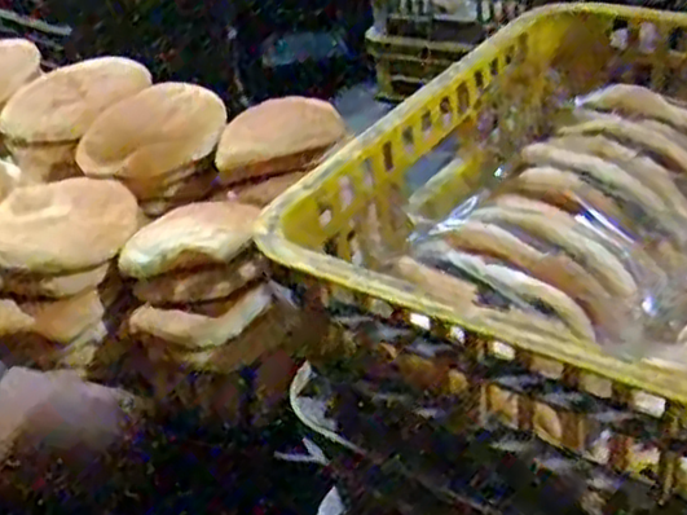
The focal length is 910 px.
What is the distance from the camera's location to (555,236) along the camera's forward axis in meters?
0.584

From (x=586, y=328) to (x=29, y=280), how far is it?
55.1 cm

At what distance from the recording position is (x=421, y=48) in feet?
6.229

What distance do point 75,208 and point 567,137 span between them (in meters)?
0.493

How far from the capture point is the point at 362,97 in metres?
2.075

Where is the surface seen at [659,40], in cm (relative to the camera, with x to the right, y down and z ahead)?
(26.6, -18.3, 76.2)

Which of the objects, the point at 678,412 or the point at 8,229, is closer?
the point at 678,412

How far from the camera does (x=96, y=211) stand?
91.9 cm

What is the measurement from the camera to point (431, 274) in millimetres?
558

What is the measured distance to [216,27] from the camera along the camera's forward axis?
220.4 cm

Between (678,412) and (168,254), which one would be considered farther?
(168,254)

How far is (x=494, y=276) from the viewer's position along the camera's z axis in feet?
1.814

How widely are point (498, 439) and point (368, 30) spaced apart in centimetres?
157.0

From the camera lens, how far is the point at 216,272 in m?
0.786

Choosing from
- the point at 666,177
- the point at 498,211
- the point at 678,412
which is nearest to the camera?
the point at 678,412

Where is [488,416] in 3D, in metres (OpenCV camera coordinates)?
(0.077, 0.085, 0.483)

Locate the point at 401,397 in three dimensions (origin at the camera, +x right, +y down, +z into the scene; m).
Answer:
(0.033, 0.080, 0.517)

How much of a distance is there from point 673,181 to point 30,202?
61.2 centimetres

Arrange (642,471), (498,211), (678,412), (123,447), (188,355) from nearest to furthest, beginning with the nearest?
(678,412) → (642,471) → (498,211) → (123,447) → (188,355)

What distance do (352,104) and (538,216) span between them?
5.054 ft

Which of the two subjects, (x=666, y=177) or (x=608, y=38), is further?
(x=608, y=38)

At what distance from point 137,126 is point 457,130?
0.392m

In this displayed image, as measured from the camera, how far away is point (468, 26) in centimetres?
182.1
